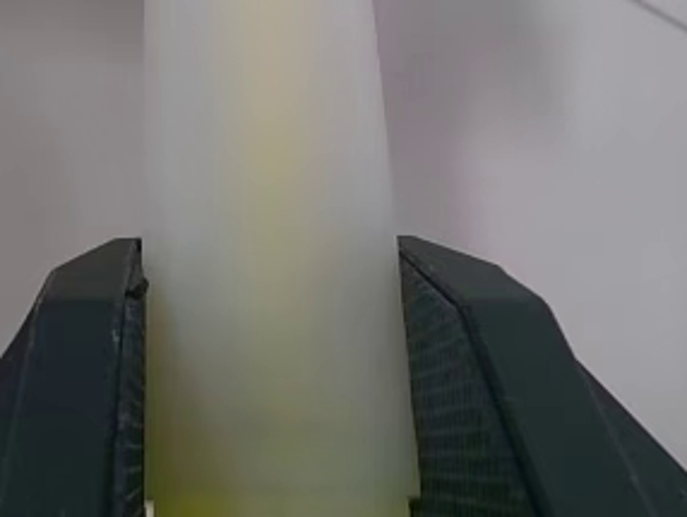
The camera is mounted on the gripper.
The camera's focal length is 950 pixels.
Check if the spot at pixel <217, 203> is closer to camera than the spot at pixel <25, 359>. no
Check if the spot at pixel <267, 321> is closer to camera than the spot at pixel <106, 474>. no
the depth at the spot at pixel <186, 92>? Reply in plain English. I'd say 92 millimeters.
Tell me how far it is between the spot at pixel <267, 321> and the spot at pixel <106, 474>. Reply in plain English. Around 27 millimeters.
